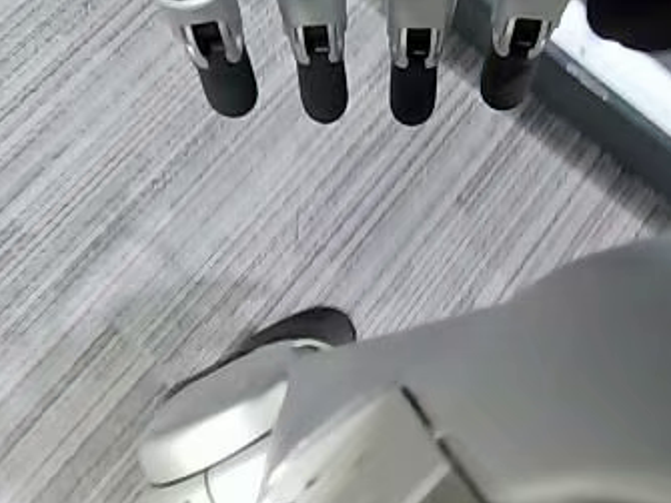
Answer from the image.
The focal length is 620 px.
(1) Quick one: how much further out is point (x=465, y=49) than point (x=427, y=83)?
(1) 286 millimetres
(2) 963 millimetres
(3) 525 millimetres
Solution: 3
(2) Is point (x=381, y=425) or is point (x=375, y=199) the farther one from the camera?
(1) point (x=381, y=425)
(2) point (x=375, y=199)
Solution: 2
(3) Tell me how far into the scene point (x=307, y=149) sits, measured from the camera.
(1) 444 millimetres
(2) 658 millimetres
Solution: 2
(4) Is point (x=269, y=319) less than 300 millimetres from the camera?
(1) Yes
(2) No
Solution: 2
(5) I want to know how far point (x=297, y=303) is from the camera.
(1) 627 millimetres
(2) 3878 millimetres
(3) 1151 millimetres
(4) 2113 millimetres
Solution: 1
